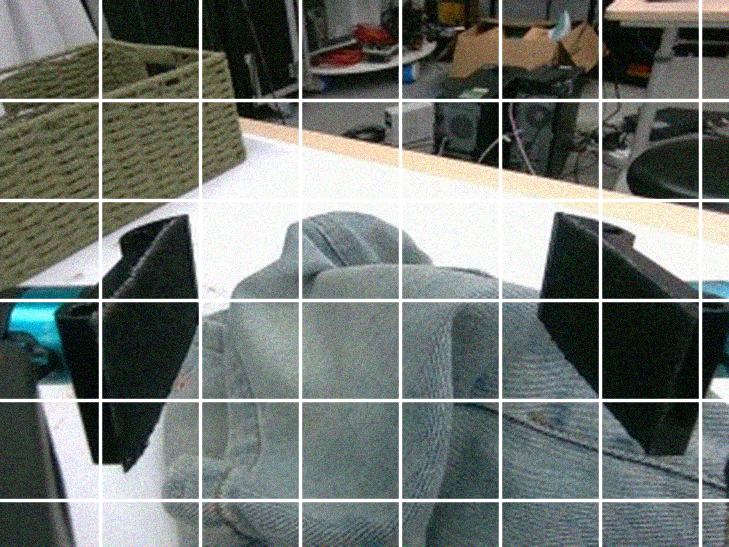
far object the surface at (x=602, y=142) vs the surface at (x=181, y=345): The surface at (x=602, y=142).
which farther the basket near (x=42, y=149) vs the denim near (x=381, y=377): The basket.
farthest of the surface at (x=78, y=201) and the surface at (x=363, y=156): The surface at (x=363, y=156).
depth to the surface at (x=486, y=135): 166.4 centimetres.
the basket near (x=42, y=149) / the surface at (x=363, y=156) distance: 31.7 centimetres.
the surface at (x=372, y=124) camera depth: 244.5 centimetres.
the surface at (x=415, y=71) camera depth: 291.3 centimetres.
